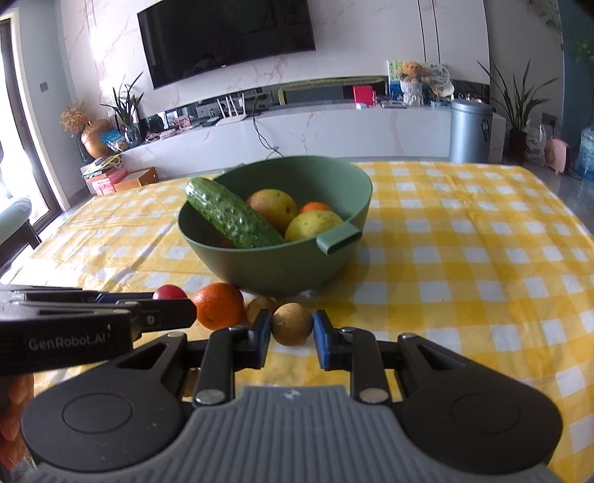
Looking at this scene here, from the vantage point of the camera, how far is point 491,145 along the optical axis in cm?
132.6

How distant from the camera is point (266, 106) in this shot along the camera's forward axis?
5.721ft

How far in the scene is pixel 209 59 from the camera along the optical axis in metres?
1.478

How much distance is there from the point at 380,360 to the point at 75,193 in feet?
10.155

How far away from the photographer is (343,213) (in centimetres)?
32.1

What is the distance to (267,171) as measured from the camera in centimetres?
34.8

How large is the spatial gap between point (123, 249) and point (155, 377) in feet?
1.345

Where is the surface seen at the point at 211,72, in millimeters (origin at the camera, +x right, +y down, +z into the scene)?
(-571, -1252, 1607)

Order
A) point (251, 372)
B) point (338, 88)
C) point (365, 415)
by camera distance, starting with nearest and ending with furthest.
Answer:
1. point (365, 415)
2. point (251, 372)
3. point (338, 88)

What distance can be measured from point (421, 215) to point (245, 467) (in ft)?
1.172

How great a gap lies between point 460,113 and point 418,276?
4.474 feet

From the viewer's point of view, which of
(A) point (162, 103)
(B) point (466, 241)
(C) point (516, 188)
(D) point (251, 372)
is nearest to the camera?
(D) point (251, 372)

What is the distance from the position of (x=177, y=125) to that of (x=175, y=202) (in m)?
1.814

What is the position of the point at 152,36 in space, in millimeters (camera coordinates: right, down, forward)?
(-1005, -1533, 1356)

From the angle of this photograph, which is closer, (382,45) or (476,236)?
(476,236)

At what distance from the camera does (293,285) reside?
0.235m

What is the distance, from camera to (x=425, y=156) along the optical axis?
1513mm

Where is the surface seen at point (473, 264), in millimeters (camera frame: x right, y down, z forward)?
(193, 15, 252)

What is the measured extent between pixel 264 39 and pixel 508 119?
5.548ft

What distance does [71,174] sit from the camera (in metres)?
2.049

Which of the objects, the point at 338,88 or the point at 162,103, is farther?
the point at 162,103

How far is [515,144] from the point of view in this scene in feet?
4.246

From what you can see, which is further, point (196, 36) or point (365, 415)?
point (196, 36)
